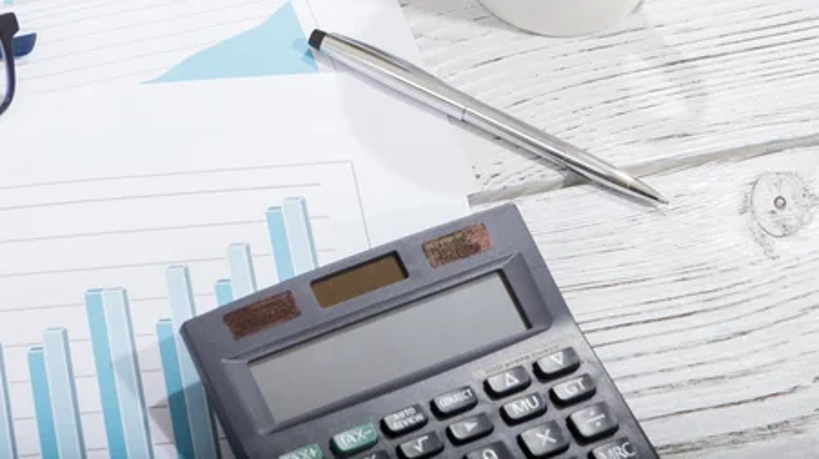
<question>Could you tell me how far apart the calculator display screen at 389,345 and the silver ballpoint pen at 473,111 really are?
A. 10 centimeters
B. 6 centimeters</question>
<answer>A.</answer>
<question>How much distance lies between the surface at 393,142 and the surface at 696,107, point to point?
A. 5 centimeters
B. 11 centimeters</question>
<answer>B.</answer>
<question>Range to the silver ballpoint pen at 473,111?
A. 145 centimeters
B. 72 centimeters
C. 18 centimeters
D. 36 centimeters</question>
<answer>B.</answer>
